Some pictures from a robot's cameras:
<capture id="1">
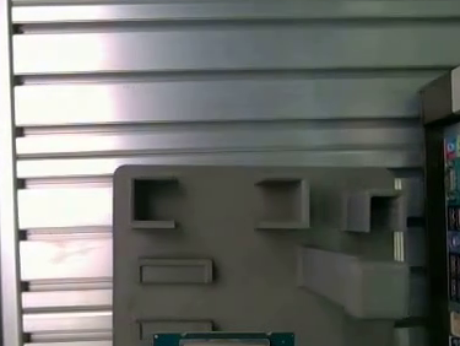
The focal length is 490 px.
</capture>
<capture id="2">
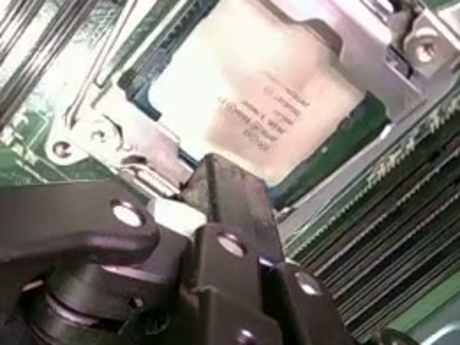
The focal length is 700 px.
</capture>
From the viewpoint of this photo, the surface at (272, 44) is 6.8 inches away.
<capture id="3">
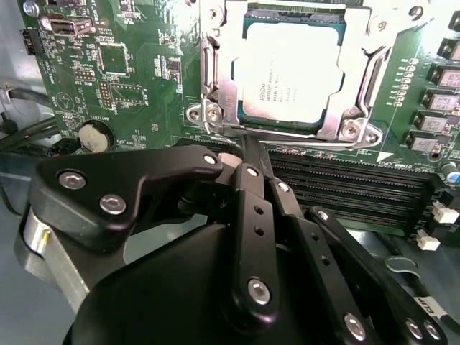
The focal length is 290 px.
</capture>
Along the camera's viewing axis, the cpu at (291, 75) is 5.1 inches out.
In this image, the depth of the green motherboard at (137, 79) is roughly 6.2 inches.
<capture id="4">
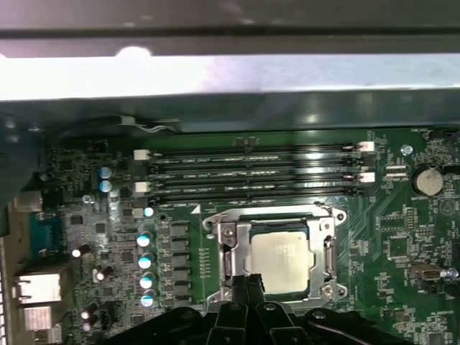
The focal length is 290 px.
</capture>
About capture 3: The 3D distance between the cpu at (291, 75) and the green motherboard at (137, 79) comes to 3.3 inches.
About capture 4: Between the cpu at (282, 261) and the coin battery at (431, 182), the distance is 4.9 inches.
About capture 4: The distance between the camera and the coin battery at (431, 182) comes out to 8.1 inches.
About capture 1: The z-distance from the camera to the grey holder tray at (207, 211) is 14.6 inches.
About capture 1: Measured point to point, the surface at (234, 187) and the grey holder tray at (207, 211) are 1.1 inches apart.
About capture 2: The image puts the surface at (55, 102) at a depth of 7.3 inches.
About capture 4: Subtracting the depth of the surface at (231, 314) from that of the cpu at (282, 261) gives 3.7 inches.
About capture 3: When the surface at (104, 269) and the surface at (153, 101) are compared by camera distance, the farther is the surface at (153, 101).
